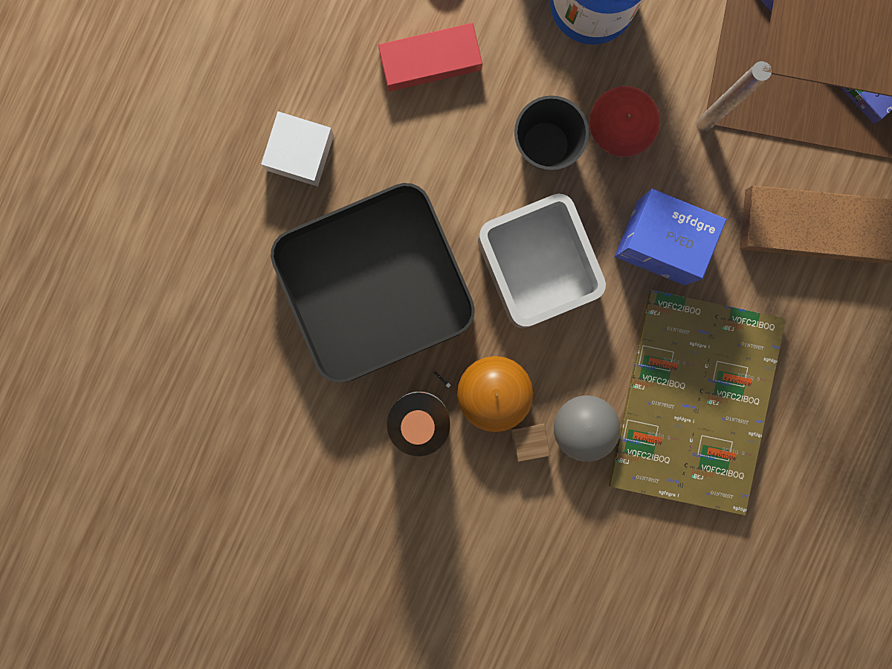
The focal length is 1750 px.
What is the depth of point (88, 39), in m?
1.798
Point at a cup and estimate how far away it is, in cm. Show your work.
Pixel: (551, 132)
Opposite edges: (514, 132), (588, 132)
Apparent size = 588 - 514 = 74 px
Actual size ≈ 7.4 cm
Distance from the camera = focal length * actual size / apparent size = 1750 * 7.4 / 74 = 175.0 cm
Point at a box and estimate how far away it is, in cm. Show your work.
Pixel: (670, 238)
Opposite edges: (628, 220), (711, 254)
Apparent size = sqrt((711 - 628)^2 + (254 - 220)^2) = 90 px
Actual size ≈ 9.2 cm
Distance from the camera = focal length * actual size / apparent size = 1750 * 9.2 / 90 = 178.9 cm
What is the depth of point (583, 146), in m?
1.705
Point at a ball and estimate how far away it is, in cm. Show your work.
Pixel: (586, 428)
Opposite edges: (586, 395), (586, 461)
Apparent size = 461 - 395 = 66 px
Actual size ≈ 6.5 cm
Distance from the camera = focal length * actual size / apparent size = 1750 * 6.5 / 66 = 172.3 cm
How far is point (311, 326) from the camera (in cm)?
179.0
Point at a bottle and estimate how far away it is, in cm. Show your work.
Pixel: (418, 424)
Opposite edges: (404, 395), (432, 452)
Apparent size = sqrt((432 - 404)^2 + (452 - 395)^2) = 64 px
Actual size ≈ 5.9 cm
Distance from the camera = focal length * actual size / apparent size = 1750 * 5.9 / 64 = 161.3 cm
